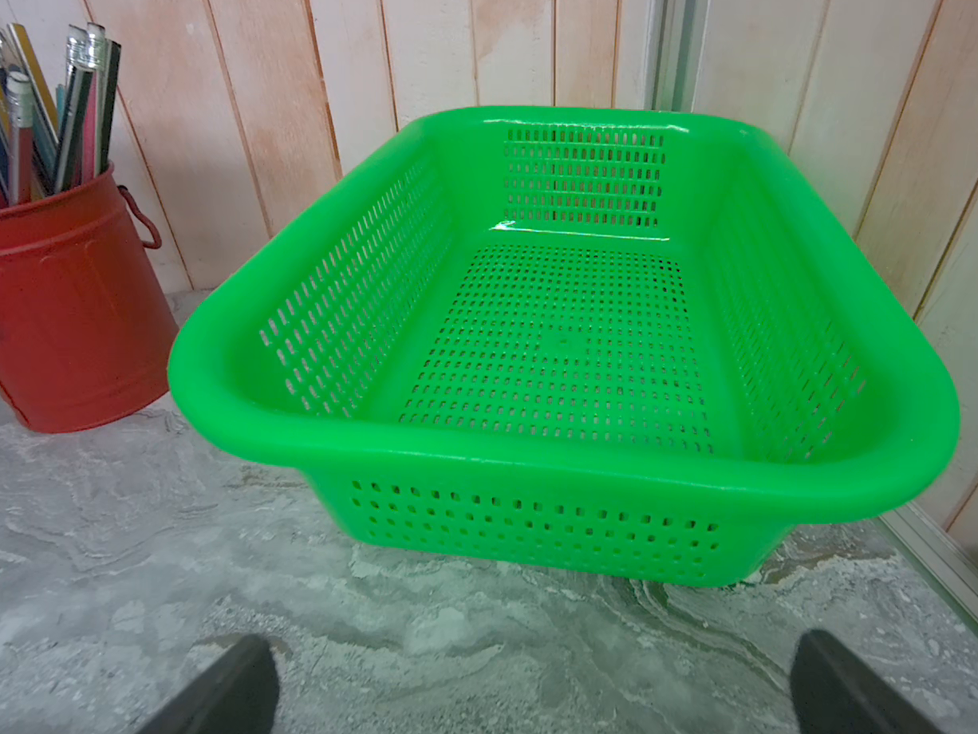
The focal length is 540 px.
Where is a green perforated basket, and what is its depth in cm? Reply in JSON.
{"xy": [569, 348], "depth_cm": 34.8}
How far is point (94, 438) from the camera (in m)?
0.299
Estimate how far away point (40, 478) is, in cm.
27.7
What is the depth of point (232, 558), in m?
0.239
